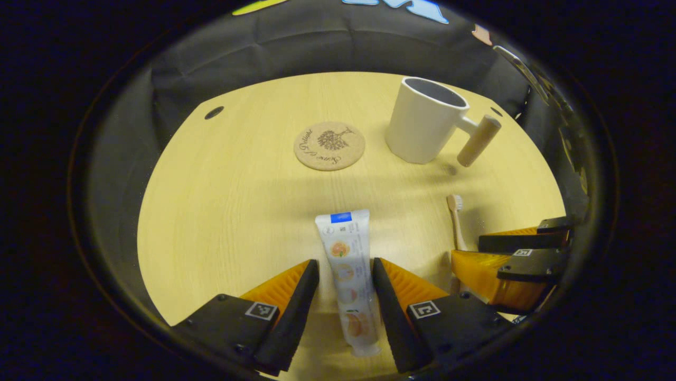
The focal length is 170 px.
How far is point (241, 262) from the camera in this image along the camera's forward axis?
135 mm

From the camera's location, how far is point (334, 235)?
13.9 cm

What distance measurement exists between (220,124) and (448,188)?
413 millimetres

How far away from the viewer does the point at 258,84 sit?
35.3 cm

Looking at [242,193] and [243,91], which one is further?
[243,91]

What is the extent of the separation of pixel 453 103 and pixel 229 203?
0.290m

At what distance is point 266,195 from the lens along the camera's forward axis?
172 mm

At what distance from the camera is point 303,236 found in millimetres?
150

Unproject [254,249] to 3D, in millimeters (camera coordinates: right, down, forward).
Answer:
(-83, 64, 143)

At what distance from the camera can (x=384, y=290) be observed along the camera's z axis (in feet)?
0.300

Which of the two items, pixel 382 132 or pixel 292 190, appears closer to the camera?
pixel 292 190

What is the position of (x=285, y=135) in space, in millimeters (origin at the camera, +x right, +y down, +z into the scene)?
(-77, -94, 221)

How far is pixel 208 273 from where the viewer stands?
0.124 metres

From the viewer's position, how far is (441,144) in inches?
6.03

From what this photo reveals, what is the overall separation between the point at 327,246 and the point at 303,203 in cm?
5.7

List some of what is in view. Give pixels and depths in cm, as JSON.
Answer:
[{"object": "desktop", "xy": [221, 212], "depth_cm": 16.1}, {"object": "toothpaste", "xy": [348, 277], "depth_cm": 12.0}]

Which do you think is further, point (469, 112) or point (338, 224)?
point (469, 112)

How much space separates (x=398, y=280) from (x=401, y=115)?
170 mm
